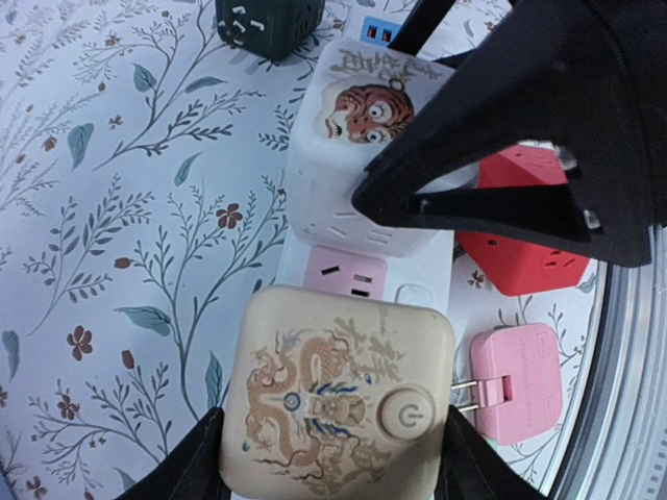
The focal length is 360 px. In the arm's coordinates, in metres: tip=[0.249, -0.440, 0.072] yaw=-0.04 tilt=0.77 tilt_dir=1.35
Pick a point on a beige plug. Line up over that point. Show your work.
Beige plug: at (339, 400)
Where the gripper would land: (331, 428)
Offset right in the picture ~ -0.002 m
Offset up in the picture ~ 0.010 m
Picture right, in the arm's axes = (cos(yaw), sin(yaw)) = (cos(-0.04), sin(-0.04)) = (0.999, -0.040)
Picture up, in the arm's axes = (-sin(yaw), cos(yaw)) = (0.040, 0.999)
Move = offset right * picture right + offset up * picture up = -0.002 * (0.999, -0.040) + 0.010 * (0.040, 0.999) = (-0.002, 0.010) m
Target = tip + move = (0.249, -0.440) + (-0.002, 0.010) = (0.247, -0.430) m
Distance to move = sqrt((-0.002)**2 + 0.010**2) = 0.010 m
Lined up before moving (within 0.02 m)? 0.010 < 0.02, so yes
